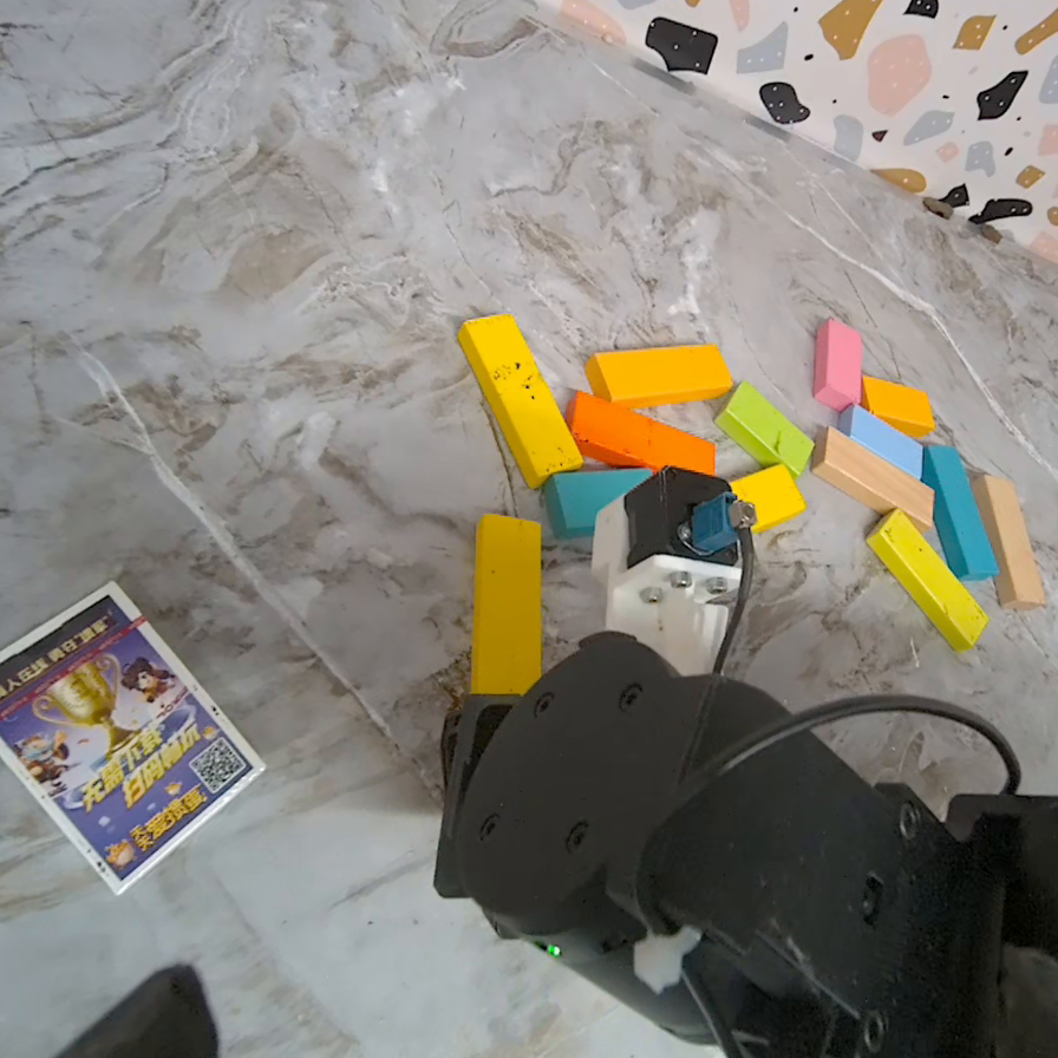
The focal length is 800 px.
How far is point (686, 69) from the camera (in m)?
0.620
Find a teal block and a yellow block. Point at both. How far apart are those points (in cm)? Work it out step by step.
Teal block: at (972, 559), depth ≈ 52.2 cm
Yellow block: at (500, 357), depth ≈ 41.7 cm
Difference across the image ≈ 31.3 cm
Depth difference = 52.2 − 41.7 = 10.5 cm
Straight-line distance = √(difference across the image² + depth difference²) = √(31.3² + 10.5²) = 33.0 cm
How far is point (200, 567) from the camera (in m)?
0.331
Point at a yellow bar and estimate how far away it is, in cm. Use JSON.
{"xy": [508, 543], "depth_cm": 37.9}
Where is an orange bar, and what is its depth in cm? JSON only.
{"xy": [618, 436], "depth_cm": 43.5}
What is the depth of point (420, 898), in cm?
32.2
